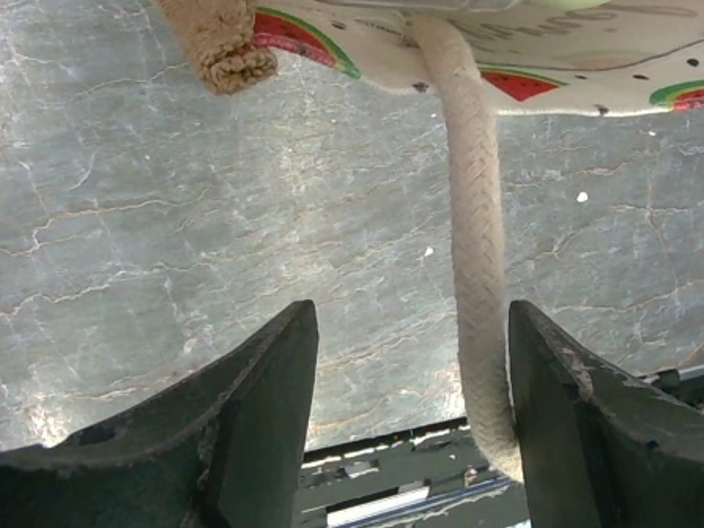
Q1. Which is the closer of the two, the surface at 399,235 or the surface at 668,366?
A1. The surface at 399,235

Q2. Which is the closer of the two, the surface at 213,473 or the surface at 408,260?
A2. The surface at 213,473

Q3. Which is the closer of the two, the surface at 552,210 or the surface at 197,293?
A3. The surface at 197,293

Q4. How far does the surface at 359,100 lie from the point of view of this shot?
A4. Approximately 27.1 cm

